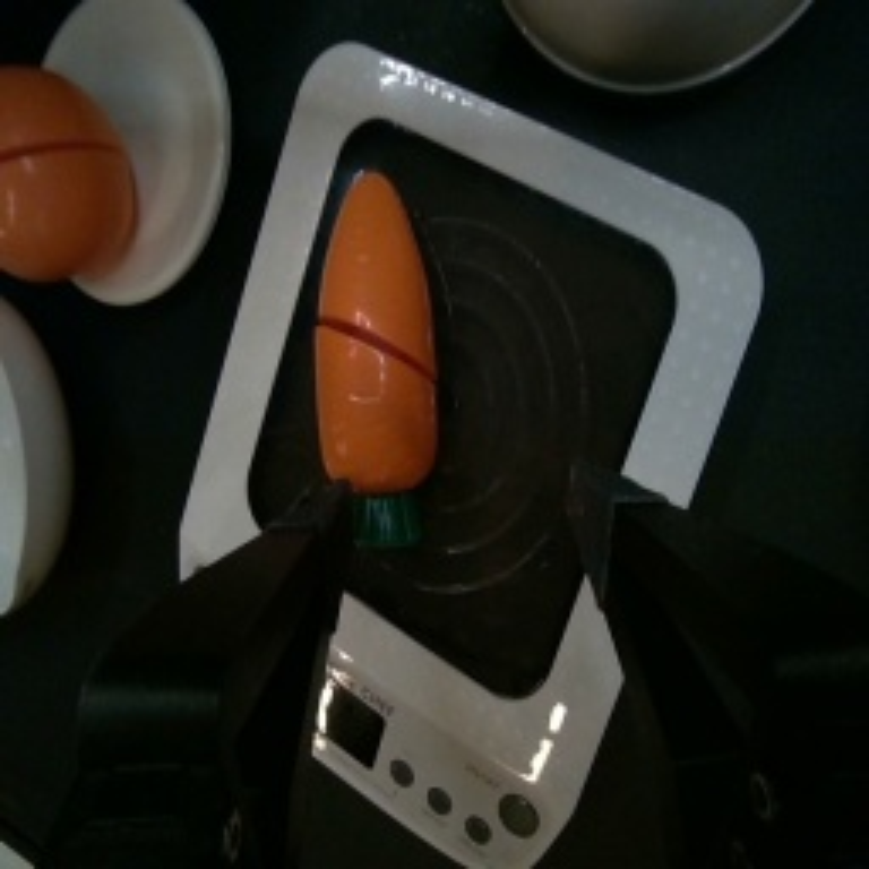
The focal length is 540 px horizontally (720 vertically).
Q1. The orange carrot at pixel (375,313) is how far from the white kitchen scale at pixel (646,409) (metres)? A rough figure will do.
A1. 0.08 m

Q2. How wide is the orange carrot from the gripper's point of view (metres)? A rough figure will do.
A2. 0.04 m

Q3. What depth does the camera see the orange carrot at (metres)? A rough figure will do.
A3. 0.16 m

